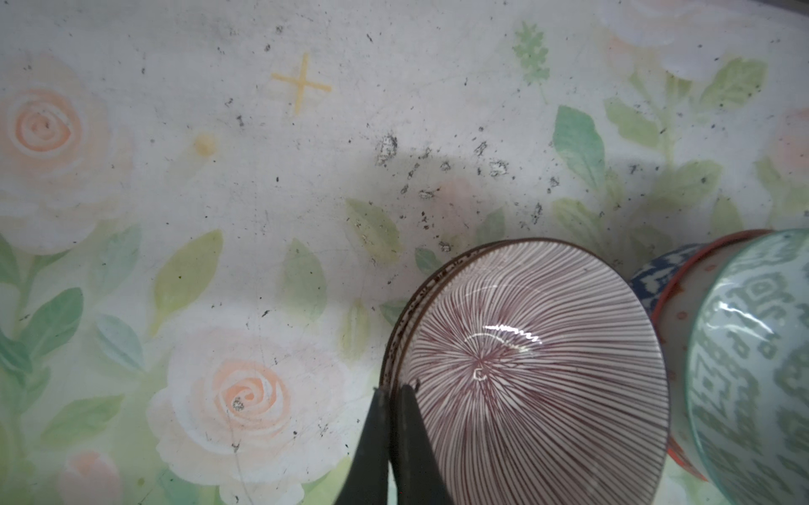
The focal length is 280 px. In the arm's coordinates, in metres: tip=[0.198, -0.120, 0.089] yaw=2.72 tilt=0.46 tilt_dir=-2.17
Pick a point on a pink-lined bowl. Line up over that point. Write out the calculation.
Pink-lined bowl: at (526, 371)
Going straight down, the gripper lands at: (380, 329)
Offset right in the image ≈ 0.070 m
Offset up in the image ≈ -0.009 m
Image right, in the arm's axes = (cos(yaw), sin(yaw)) = (cos(2.72), sin(2.72)) = (-0.912, 0.409)
Image up, in the arm's axes = (-sin(yaw), cos(yaw)) = (-0.409, -0.912)
Move = offset right * image right + offset up * image up = 0.070 * (-0.912, 0.409) + (-0.009) * (-0.409, -0.912) = (-0.060, 0.037) m
Goal = tip + move = (0.198, -0.120) + (-0.060, 0.037) = (0.138, -0.083) m
Distance to move = sqrt((-0.060)^2 + 0.037^2) = 0.070 m
Already lined up (within 0.02 m)? 0.070 >= 0.02, so no
